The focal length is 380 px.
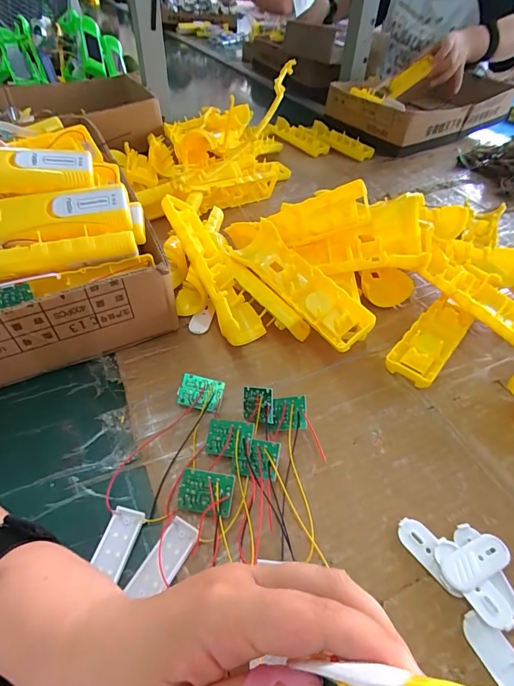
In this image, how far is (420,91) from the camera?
0.84m

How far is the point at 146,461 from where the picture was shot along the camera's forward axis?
28.3cm

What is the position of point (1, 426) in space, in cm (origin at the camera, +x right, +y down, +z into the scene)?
(-20.3, 6.7, 30.4)

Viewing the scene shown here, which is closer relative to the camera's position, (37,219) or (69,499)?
(69,499)

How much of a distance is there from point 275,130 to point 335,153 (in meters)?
0.13

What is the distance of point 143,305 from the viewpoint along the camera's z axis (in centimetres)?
32.9

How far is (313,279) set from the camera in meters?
0.35

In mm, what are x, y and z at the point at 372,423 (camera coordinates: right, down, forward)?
(93, 65, 307)

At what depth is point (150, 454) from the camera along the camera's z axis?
286 mm

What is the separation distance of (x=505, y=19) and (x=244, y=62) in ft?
3.22

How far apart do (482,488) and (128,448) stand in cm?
26.0

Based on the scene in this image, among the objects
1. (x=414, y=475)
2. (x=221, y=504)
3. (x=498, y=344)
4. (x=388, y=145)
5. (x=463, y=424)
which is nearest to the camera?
(x=221, y=504)

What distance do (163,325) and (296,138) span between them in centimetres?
57.2

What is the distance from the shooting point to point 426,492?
26.9cm

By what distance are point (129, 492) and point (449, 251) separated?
1.316ft

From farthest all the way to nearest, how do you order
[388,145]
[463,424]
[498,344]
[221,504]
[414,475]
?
[388,145] > [498,344] > [463,424] > [414,475] > [221,504]

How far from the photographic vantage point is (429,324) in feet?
1.20

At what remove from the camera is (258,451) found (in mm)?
273

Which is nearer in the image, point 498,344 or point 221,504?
point 221,504

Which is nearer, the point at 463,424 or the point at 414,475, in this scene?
the point at 414,475

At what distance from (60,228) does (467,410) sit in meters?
0.36

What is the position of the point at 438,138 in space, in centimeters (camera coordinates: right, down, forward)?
(36.7, -41.1, 77.2)

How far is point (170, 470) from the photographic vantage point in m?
0.28
